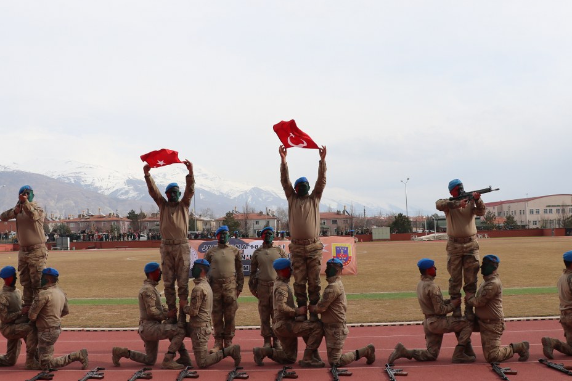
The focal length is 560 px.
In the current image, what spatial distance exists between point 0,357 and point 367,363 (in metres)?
6.08

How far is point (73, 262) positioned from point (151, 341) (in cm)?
3012

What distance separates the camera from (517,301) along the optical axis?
50.9 ft

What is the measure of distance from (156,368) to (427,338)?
14.7ft

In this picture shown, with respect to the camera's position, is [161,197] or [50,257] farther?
[50,257]

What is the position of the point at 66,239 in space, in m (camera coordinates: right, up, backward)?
(-26.00, -5.83, -65.84)

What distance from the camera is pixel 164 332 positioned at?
904 cm

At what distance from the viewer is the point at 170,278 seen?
946 cm

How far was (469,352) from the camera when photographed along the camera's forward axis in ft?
30.3

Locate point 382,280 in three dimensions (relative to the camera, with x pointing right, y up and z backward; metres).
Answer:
(3.69, -3.47, -21.72)

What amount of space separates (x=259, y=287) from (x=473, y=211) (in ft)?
13.0

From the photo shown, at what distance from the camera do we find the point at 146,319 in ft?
30.3

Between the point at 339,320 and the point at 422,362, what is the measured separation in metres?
1.62

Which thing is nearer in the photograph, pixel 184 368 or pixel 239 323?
pixel 184 368

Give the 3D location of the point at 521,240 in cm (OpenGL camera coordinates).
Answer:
(2397, -515, -5838)

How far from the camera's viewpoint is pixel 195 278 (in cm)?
911

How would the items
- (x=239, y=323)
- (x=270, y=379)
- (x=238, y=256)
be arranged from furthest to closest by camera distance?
(x=239, y=323) > (x=238, y=256) > (x=270, y=379)

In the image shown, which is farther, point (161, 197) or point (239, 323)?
point (239, 323)

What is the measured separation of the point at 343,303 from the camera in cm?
886

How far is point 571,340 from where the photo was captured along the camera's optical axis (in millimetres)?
9426

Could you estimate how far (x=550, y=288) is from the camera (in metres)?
18.2

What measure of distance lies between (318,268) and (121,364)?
370 cm

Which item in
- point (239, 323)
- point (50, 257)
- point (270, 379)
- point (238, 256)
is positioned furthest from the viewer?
point (50, 257)
